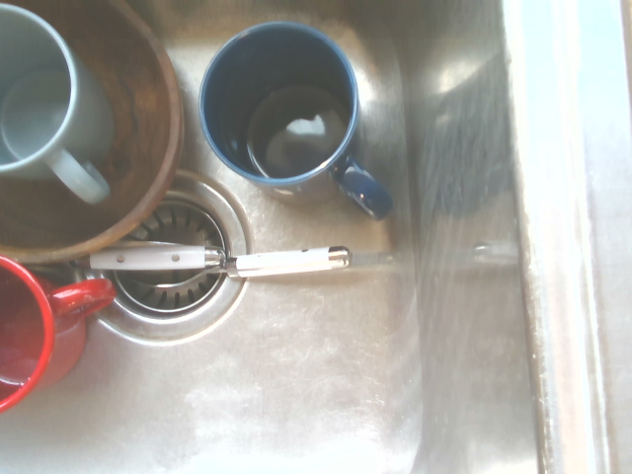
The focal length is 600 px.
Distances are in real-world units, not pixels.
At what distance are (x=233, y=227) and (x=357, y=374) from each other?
0.418ft

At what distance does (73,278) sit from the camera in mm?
397

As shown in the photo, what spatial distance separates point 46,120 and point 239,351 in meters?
0.192

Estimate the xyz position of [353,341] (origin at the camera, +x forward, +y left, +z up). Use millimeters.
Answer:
(393, -23, -72)

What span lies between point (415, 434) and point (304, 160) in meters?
0.190

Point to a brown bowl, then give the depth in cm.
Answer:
(139, 148), 39.6 cm

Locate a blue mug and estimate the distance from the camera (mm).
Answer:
[281, 110], 390 mm

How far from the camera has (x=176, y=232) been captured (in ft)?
1.340

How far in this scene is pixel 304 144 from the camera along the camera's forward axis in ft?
1.286

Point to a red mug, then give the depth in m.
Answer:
(30, 331), 0.381 m

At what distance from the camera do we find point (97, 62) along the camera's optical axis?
38.9 cm

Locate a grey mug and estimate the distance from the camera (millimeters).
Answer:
[44, 104], 383 millimeters

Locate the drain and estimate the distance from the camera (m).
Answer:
(173, 286), 0.404 m

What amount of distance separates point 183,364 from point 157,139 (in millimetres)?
149

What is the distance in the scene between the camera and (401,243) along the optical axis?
1.283 feet

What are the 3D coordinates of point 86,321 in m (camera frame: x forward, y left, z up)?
(0.399, 0.152, -0.060)

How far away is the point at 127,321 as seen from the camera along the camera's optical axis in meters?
0.399

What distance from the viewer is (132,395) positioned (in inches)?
15.61

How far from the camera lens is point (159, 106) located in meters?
0.385
